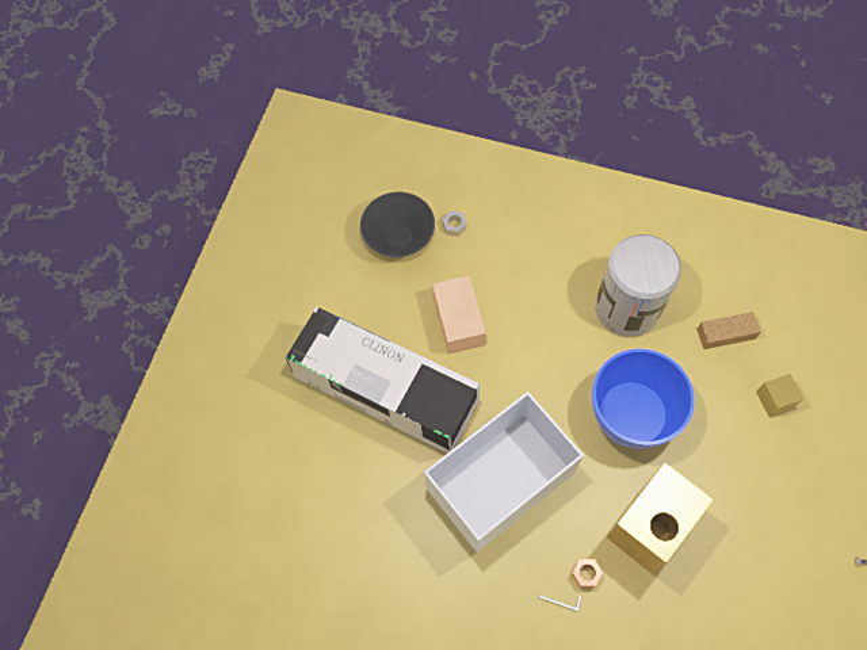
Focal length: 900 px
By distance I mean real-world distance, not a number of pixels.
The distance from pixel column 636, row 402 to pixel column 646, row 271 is 15.0 centimetres.
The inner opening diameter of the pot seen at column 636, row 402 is 9.6 centimetres.
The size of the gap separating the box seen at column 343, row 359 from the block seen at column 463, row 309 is 3.5 centimetres.
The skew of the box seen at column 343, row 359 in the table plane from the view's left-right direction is 27 deg.
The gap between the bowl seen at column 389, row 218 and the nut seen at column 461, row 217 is 1.9 centimetres.
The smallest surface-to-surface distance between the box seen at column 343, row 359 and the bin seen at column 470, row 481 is 1.2 centimetres.
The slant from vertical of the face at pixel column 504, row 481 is 90 deg.
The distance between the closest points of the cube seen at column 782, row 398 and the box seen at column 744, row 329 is 5.5 centimetres.
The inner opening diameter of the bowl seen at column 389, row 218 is 8.1 centimetres.
